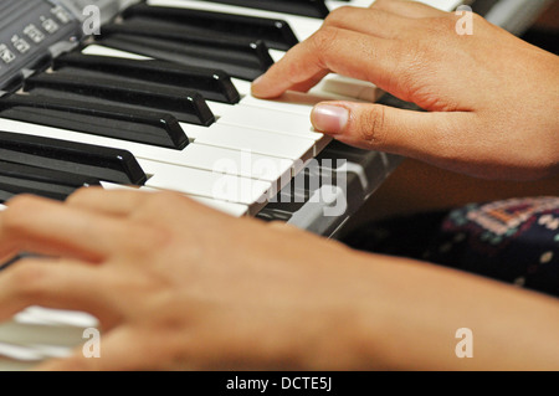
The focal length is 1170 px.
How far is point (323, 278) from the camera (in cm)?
37.6
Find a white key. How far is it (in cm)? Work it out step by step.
Position in the image: (203, 200)
Edge pixels: (101, 183), (247, 211)
Size in pixels = √((247 − 101)² + (211 − 183)²) = 149 px
Real size ≈ 5.8 cm
Distance = focal length × real size / size in pixels = 1170 × 5.8 / 149 = 45.5 cm
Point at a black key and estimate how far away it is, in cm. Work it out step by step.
Position in the image: (123, 96)
Edge pixels: (26, 81), (213, 113)
Size in pixels = √((213 − 26)² + (113 − 81)²) = 190 px
Real size ≈ 8.4 cm
Distance = focal length × real size / size in pixels = 1170 × 8.4 / 190 = 51.7 cm
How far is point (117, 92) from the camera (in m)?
0.52
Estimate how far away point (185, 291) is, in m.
0.37
